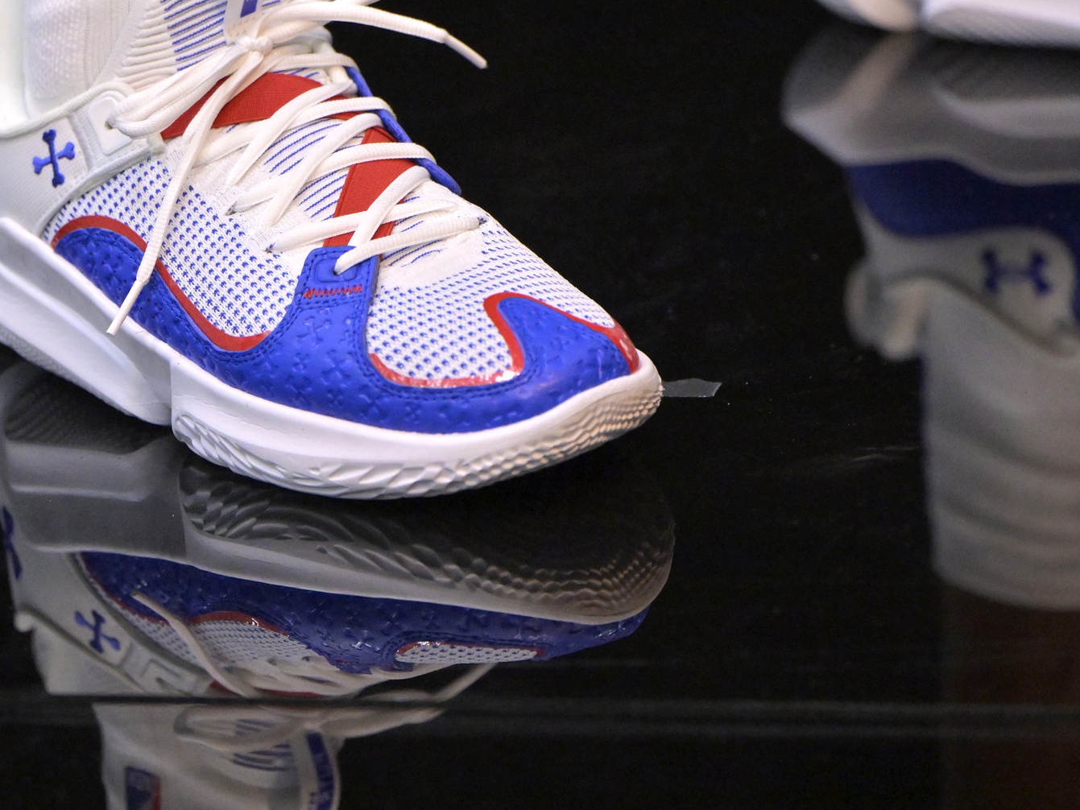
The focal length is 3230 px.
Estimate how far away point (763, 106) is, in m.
1.277
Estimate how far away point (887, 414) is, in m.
1.036
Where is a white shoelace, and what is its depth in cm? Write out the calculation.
Location: (323, 158)
Edge pixels: (111, 126), (482, 66)
Span in pixels = √((482 - 111)² + (126 - 66)²) = 376 px
True span ≈ 11.7 cm
Distance = focal length × true span / span in pixels = 3230 × 11.7 / 376 = 100.5 cm
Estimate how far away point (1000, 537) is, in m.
0.974
